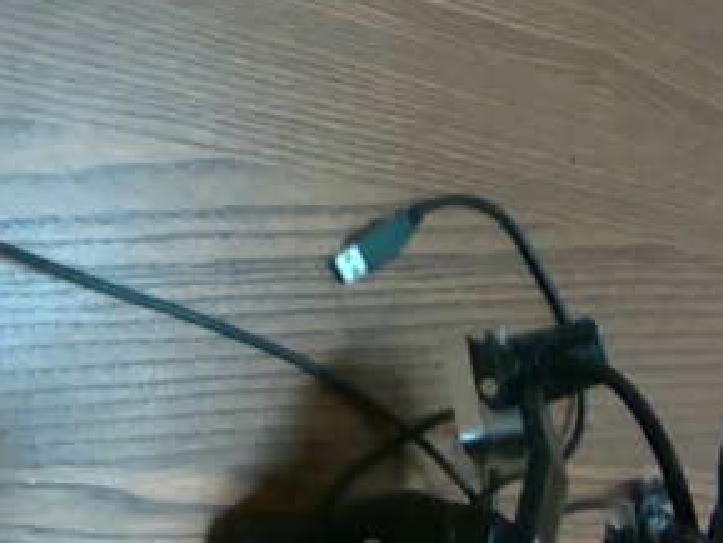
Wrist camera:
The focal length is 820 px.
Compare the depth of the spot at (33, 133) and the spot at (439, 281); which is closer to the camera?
spot at (33, 133)
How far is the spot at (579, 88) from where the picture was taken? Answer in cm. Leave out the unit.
44.2
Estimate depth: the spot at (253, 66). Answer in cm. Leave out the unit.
32.6
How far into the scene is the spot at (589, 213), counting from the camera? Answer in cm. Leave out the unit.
43.5
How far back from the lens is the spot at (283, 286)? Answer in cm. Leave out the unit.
32.4
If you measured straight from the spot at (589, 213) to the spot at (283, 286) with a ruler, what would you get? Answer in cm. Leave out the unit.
18.8
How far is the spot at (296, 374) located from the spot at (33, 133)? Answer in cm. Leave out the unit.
13.5
